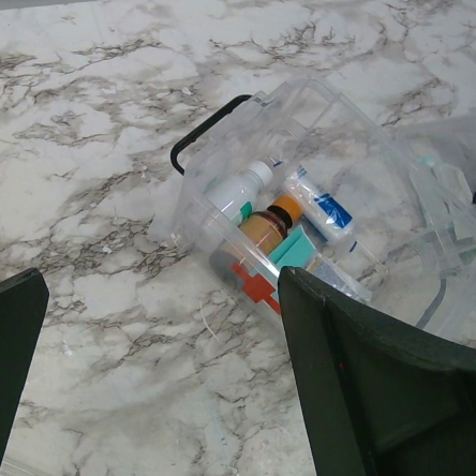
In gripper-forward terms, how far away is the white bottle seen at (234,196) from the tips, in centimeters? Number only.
19
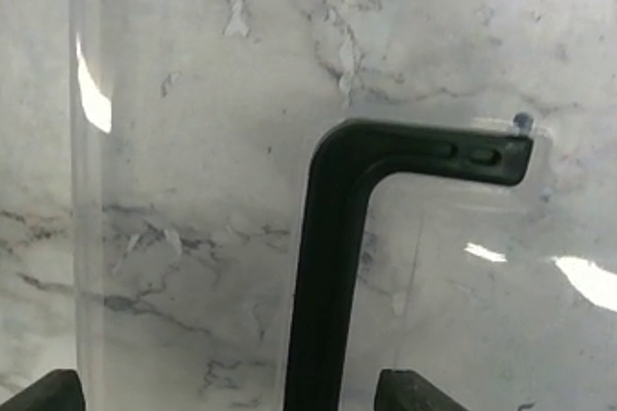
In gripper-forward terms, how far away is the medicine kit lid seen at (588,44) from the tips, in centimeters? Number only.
5
